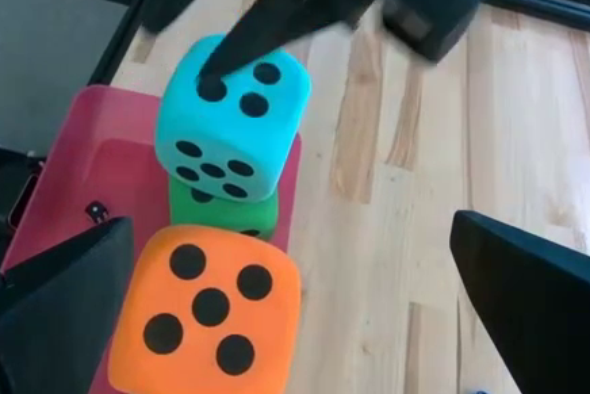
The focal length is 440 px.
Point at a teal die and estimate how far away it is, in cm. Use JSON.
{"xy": [229, 117], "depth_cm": 24.6}
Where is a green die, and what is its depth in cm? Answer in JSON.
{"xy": [246, 218], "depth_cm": 31.0}
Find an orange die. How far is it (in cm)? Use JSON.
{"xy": [202, 348], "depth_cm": 19.0}
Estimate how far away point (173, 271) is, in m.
0.20
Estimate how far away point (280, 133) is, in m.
0.25
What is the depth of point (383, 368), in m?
0.35
